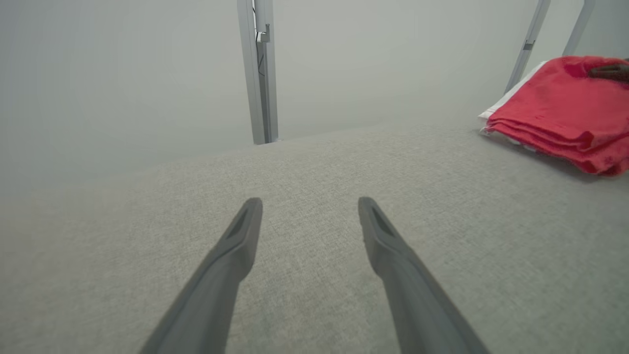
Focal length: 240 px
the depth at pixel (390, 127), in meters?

0.372

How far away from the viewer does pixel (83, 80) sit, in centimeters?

41.2

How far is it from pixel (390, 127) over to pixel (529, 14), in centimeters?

93.8

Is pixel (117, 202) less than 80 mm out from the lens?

nope

